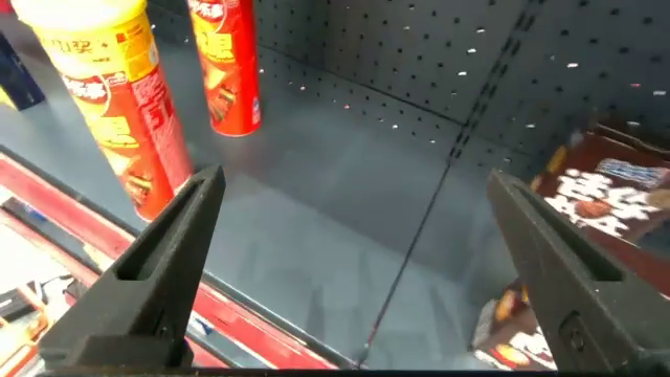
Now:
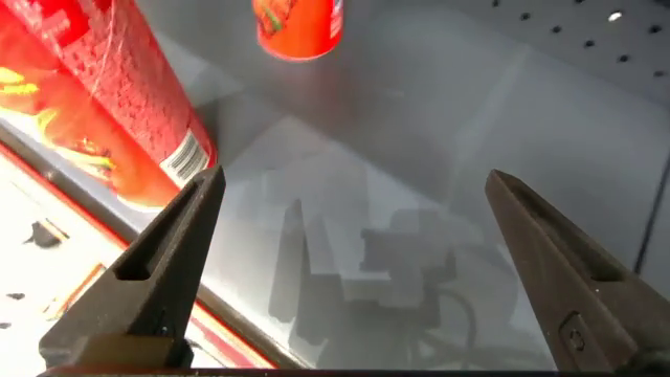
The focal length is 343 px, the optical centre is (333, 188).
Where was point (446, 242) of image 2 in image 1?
[319, 231]
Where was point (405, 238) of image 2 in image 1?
[295, 229]
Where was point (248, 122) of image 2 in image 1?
[202, 171]
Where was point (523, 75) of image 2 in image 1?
[371, 142]
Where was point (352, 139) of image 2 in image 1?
[266, 179]
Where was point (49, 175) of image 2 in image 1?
[72, 204]
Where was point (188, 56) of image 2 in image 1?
hidden
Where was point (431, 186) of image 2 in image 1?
[313, 202]
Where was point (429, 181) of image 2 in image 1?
[311, 200]
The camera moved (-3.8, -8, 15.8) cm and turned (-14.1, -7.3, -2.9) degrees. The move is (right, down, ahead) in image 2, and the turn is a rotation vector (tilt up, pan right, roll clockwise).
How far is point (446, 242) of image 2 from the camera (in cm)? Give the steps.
Same point in image 1: (319, 231)
Lens distortion: small
Without the rotation = (319, 231) rotated by (14.1, 7.3, 2.9) degrees = (363, 146)
Disparity in y = 146 - 242 = -96 px
Pixels from centre = 146 - 188 = -42 px
Depth = (focal length × move down - pixels from centre × move ahead) / disparity = (343 × (-8) - (-42) × 15.8) / (-96) = (-2744 - (-663.6)) / (-96) = -2080.4 / (-96) = 21.7 cm
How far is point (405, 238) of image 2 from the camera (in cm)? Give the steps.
Same point in image 1: (295, 229)
Lens distortion: small
Without the rotation = (295, 229) rotated by (14.1, 7.3, 2.9) degrees = (339, 143)
Disparity in y = 143 - 238 = -95 px
Pixels from centre = 143 - 188 = -45 px
Depth = (focal length × move down - pixels from centre × move ahead) / disparity = (343 × (-8) - (-45) × 15.8) / (-95) = (-2744 - (-711)) / (-95) = -2033 / (-95) = 21.4 cm
